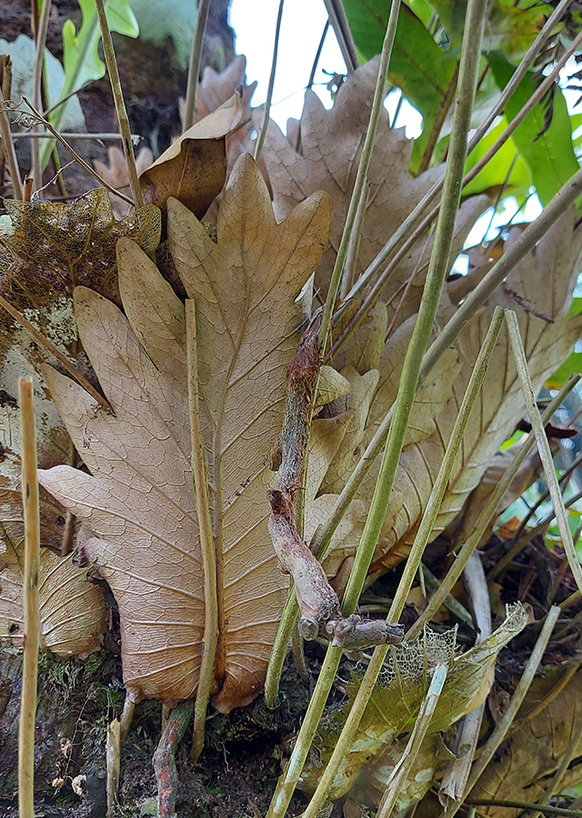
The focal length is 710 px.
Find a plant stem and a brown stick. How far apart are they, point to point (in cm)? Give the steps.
Plant stem: pixel (204, 538), depth ≈ 43.1 cm
Brown stick: pixel (286, 527), depth ≈ 33.3 cm
Offset in the image plane ≈ 5.6 cm
Depth offset = 43.1 - 33.3 = 9.8 cm
Distance = sqrt(offset in the image plane^2 + depth offset^2) = sqrt(5.6^2 + 9.8^2) = 11.3 cm
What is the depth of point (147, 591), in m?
0.445
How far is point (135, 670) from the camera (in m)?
0.444
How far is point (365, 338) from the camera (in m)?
0.512
